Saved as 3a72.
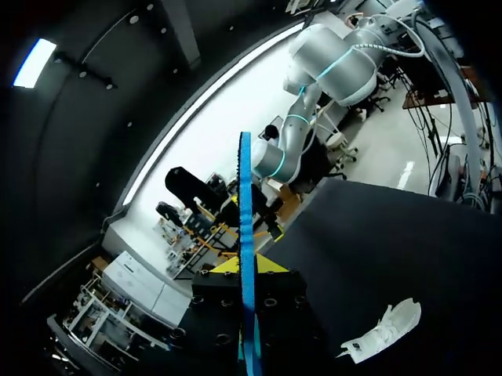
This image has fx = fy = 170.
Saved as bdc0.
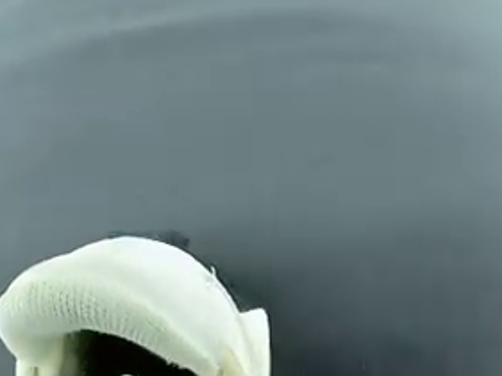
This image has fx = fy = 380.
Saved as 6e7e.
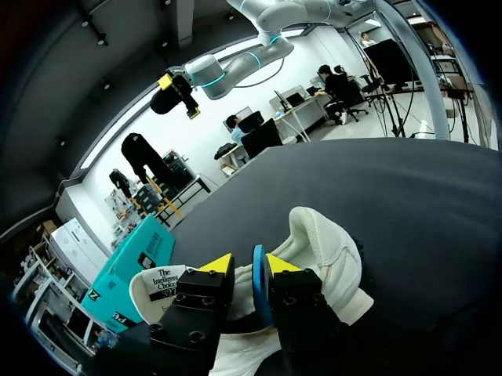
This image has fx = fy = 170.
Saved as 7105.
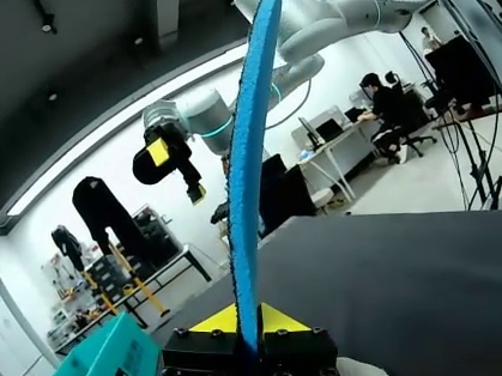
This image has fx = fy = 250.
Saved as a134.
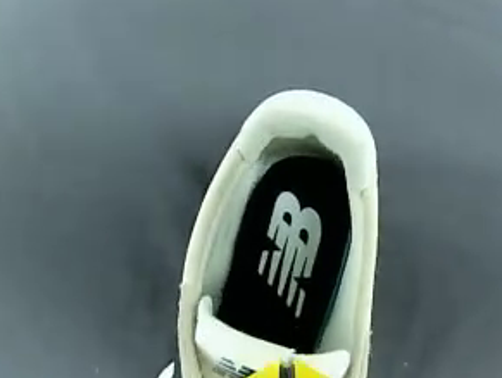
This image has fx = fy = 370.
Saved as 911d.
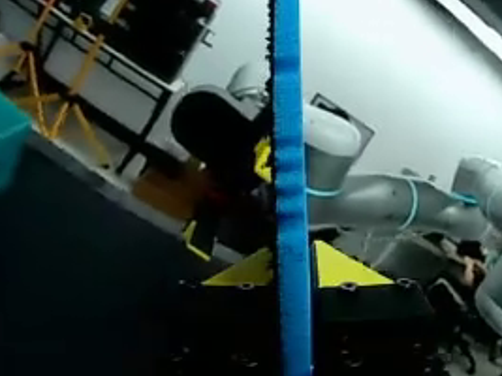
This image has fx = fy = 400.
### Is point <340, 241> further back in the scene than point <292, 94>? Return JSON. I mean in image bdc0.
{"value": false}

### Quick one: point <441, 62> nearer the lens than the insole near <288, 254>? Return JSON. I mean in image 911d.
{"value": false}

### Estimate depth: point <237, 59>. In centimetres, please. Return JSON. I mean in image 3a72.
{"value_cm": 242}

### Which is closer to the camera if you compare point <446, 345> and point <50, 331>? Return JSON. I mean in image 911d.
{"value": "point <50, 331>"}

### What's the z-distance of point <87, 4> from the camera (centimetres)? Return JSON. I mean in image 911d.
{"value_cm": 242}

